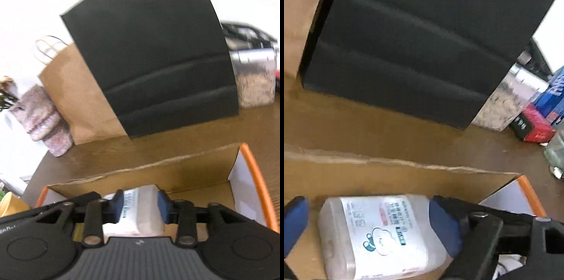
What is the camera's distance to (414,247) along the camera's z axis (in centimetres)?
19.9

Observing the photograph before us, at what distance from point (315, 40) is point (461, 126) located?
0.811ft

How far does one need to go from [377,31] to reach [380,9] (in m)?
0.027

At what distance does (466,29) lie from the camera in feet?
1.068

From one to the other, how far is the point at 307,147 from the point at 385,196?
0.102 meters

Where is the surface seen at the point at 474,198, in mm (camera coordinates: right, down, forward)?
(55, 63, 305)

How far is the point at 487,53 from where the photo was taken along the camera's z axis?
35.7 cm

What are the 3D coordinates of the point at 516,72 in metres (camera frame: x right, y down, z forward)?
(0.137, -0.095, 0.400)

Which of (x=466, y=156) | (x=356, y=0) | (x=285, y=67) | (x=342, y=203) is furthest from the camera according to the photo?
(x=466, y=156)

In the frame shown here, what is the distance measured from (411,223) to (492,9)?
0.255m

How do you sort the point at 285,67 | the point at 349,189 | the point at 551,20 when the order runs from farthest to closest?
1. the point at 551,20
2. the point at 285,67
3. the point at 349,189

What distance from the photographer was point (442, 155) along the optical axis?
373 mm

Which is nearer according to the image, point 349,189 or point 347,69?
point 349,189

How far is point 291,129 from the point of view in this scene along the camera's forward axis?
0.268 m

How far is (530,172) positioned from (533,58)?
0.189 m

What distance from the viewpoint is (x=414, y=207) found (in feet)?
0.731

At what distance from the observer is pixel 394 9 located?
28.5 centimetres

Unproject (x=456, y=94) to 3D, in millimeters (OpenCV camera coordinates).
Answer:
(46, -62, 396)

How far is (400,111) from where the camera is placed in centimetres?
38.6

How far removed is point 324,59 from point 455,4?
6.28 inches

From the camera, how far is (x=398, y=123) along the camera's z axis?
0.371 metres

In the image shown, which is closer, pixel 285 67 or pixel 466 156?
pixel 285 67

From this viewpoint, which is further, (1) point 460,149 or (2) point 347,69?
(1) point 460,149
